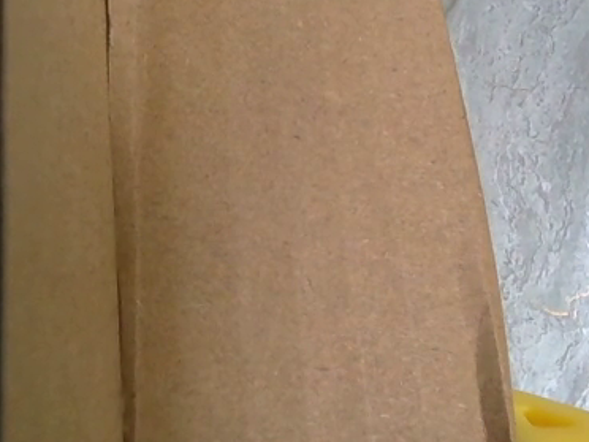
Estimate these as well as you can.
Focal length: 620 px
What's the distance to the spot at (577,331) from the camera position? 0.261 m
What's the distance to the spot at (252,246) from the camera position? 0.078 m
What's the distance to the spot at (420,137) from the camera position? 0.083 m
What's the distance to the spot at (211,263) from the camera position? 0.077 m
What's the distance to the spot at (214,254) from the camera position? 0.078 m
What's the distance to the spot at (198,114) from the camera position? 0.082 m
